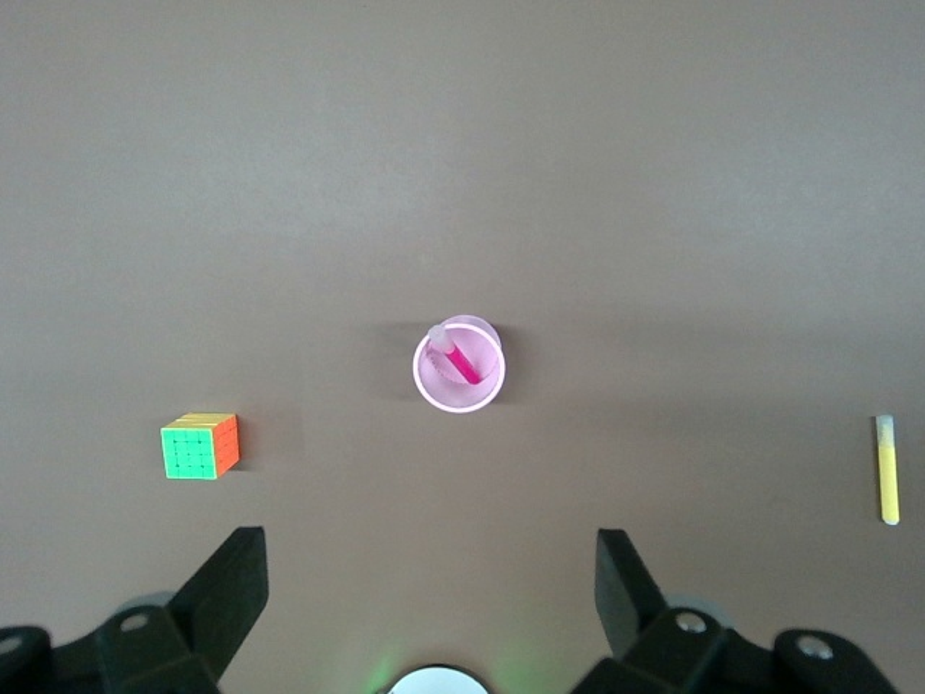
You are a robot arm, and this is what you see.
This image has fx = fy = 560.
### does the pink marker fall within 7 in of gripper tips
Nope.

